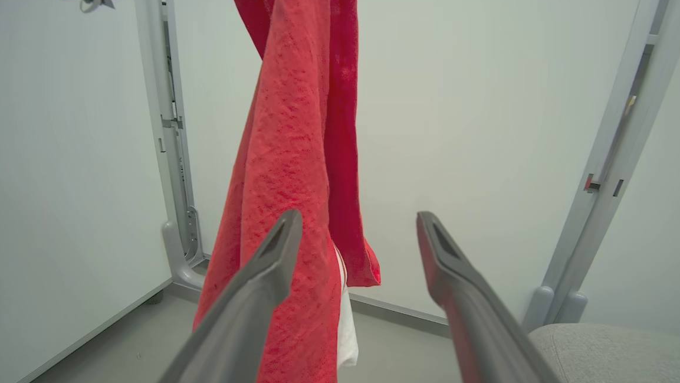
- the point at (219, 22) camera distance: 714 millimetres
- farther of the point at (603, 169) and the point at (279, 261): The point at (603, 169)
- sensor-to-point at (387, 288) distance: 771 millimetres
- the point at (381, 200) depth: 714 millimetres
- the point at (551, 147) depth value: 564 millimetres
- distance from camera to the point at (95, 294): 635 millimetres
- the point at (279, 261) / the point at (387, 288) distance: 743 millimetres
